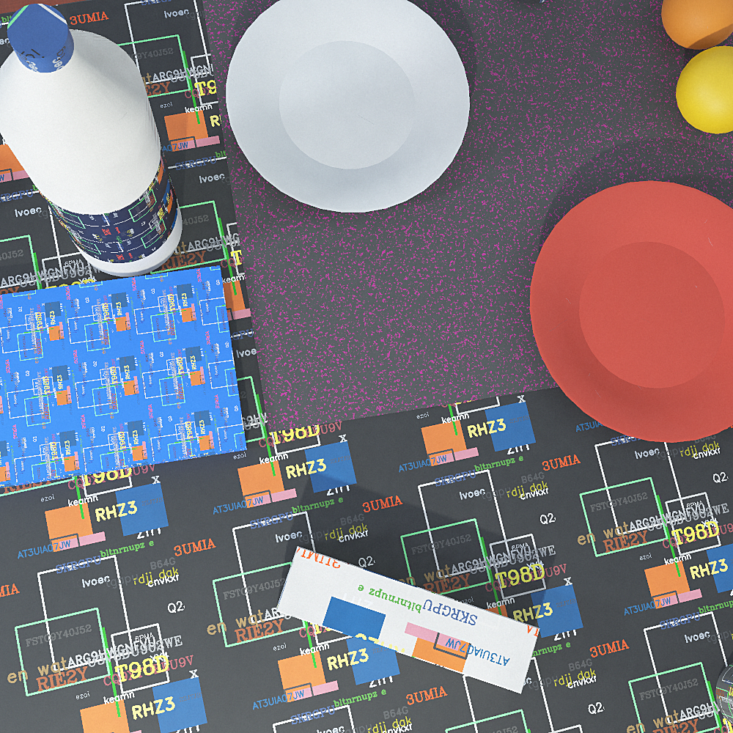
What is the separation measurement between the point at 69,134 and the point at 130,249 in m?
0.185

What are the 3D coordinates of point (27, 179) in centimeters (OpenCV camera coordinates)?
(-27.6, -15.2, 80.2)

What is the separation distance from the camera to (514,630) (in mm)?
735

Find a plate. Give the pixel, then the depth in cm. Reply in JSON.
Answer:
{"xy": [347, 101], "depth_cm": 83.4}

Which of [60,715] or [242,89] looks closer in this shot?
[60,715]

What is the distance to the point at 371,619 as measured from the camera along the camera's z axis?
2.384ft

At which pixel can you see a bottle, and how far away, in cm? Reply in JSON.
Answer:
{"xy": [89, 141], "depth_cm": 55.6}

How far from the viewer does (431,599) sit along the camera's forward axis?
733mm

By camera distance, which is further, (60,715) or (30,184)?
(30,184)

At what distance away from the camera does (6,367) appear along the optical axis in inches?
29.90

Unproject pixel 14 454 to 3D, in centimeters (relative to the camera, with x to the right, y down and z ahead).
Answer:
(-26.8, 6.7, 74.9)

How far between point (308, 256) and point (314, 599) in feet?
0.905

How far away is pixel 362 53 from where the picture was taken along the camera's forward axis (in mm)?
843

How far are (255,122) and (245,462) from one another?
0.920 feet

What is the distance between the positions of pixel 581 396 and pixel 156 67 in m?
0.447

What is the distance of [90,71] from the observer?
53.3cm

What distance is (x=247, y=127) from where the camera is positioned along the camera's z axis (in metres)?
0.809

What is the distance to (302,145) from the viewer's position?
824mm

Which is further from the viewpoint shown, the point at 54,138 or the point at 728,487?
the point at 728,487
